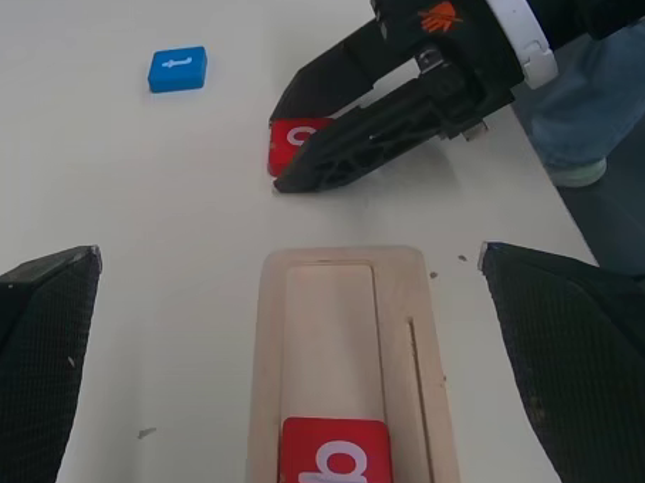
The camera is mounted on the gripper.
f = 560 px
Operator: Distance from camera: which is greater, the blue block at x=176, y=70 or the pale wooden tray at x=347, y=335?
(A) the blue block (B) the pale wooden tray
Robot: A
Operator: Please work out how wide the blue block at x=176, y=70 is.
(A) 2.6 inches (B) 1.2 inches (C) 5.6 inches (D) 12.2 inches
Robot: B
